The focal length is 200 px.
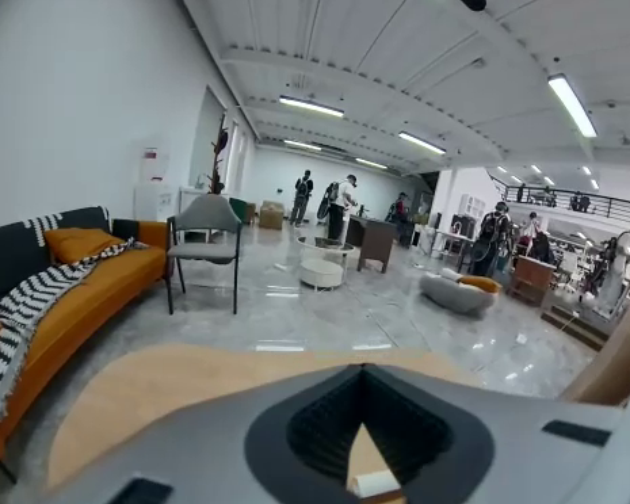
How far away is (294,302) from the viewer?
5.733ft

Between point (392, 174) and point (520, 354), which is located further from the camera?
point (392, 174)

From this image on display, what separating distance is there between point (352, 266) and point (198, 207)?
2.228 meters

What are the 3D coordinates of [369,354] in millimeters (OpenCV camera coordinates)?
(151, 303, 544)

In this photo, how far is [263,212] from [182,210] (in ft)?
8.478

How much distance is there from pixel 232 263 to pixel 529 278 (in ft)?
15.286

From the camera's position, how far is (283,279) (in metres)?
2.205

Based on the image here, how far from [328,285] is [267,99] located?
14.324ft

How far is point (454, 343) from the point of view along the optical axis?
1.285 meters

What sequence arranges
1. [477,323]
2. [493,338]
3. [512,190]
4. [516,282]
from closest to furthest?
[493,338], [477,323], [516,282], [512,190]

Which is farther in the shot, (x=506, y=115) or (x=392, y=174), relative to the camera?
(x=392, y=174)

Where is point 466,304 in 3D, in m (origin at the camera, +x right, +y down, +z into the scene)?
(1.547, 0.536, 1.695)

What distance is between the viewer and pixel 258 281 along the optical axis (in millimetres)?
2081

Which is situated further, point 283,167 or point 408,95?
point 283,167

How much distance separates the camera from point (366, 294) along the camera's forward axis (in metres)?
2.102

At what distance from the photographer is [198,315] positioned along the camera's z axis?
53.96 inches

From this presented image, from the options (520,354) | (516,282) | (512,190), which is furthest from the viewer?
(512,190)

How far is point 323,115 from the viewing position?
14.310 feet

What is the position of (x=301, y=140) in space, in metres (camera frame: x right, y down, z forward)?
(-0.478, -3.228, 5.653)

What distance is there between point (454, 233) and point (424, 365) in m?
5.402

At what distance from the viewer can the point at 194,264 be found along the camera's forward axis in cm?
223.2

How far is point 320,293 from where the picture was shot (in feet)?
6.551

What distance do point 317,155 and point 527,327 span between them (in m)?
6.125
